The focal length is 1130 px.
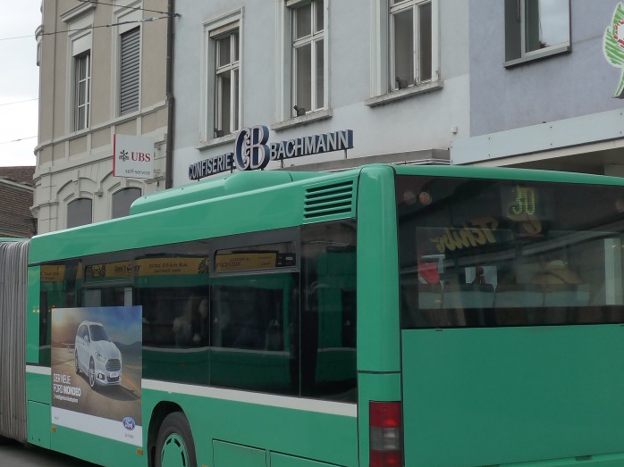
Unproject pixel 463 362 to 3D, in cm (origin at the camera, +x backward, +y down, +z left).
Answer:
(-710, 81, -95)

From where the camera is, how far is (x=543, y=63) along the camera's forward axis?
13.4 metres

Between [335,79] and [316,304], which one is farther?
[335,79]

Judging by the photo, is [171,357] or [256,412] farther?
[171,357]

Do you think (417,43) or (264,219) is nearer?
(264,219)

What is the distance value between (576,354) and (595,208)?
1.04 meters

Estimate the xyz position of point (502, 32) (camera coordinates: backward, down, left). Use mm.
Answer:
(-14000, -2496, -2367)

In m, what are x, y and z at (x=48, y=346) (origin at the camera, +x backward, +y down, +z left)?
(-12.26, 1.23, 2.88)

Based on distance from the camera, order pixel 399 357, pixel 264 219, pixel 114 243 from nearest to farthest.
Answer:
pixel 399 357 → pixel 264 219 → pixel 114 243

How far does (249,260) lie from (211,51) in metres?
13.1

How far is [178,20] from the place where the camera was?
2160 cm

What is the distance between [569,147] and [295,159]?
6347 mm

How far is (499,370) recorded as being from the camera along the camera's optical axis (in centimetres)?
723

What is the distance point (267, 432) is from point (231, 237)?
5.15 ft

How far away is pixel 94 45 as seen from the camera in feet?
80.5

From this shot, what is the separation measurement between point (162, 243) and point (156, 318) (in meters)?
0.66

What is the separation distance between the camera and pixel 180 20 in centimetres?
2156

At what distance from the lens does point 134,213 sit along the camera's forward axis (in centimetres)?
1057

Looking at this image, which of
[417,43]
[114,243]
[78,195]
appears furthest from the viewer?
[78,195]

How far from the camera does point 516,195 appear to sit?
7.46 m

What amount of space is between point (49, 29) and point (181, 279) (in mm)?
18715

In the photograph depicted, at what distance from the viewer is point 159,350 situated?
31.7 ft

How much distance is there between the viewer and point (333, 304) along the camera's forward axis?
7236 millimetres
